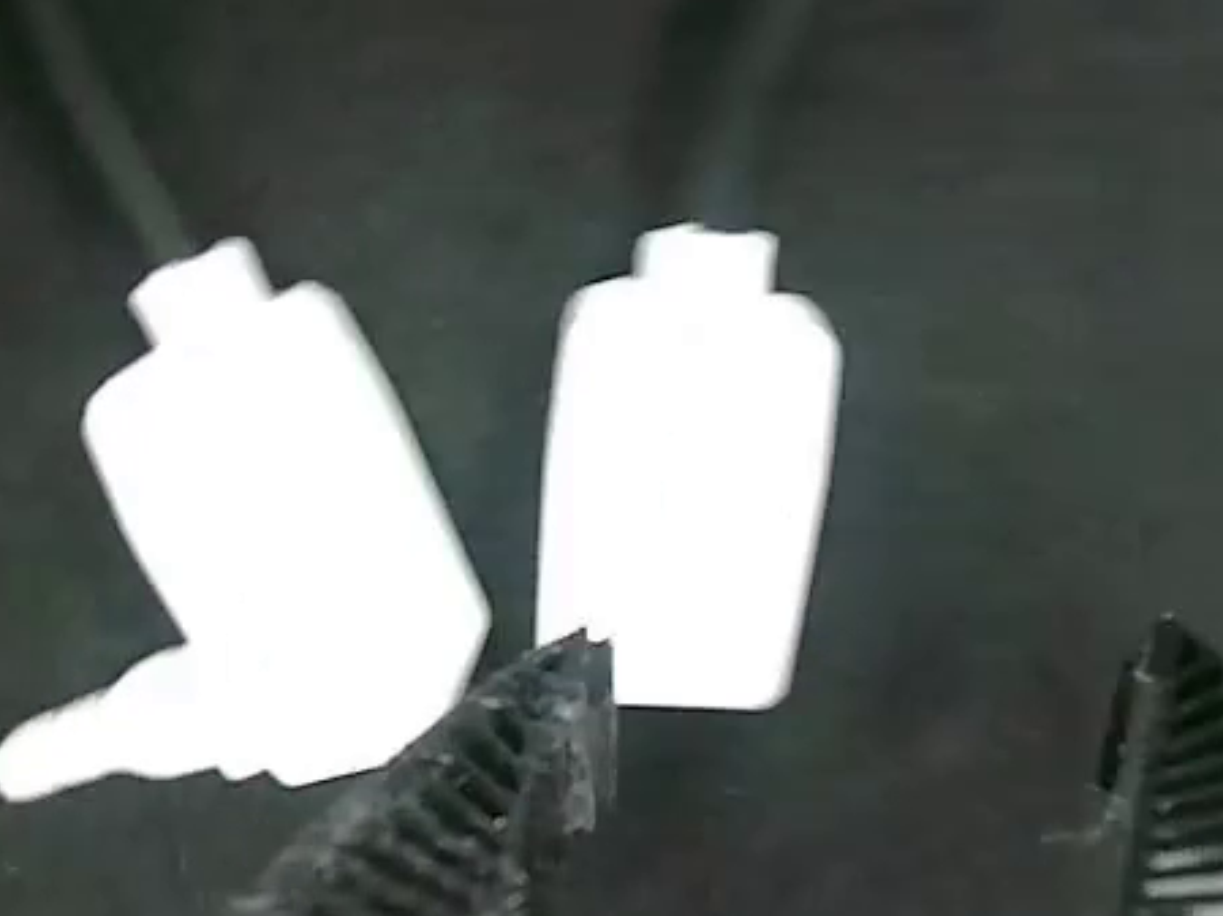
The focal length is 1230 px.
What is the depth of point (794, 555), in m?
0.169
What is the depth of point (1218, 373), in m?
0.173
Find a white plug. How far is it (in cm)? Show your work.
Position in the image: (254, 452)
Edge pixels: (119, 518), (487, 615)
Apparent size = √((487 − 119)² + (615 − 518)²) = 381 px
Physical size ≈ 4.6 cm
Depth = focal length × physical size ÷ apparent size = 1230 × 4.6 ÷ 381 = 14.9 cm
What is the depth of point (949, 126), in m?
0.152
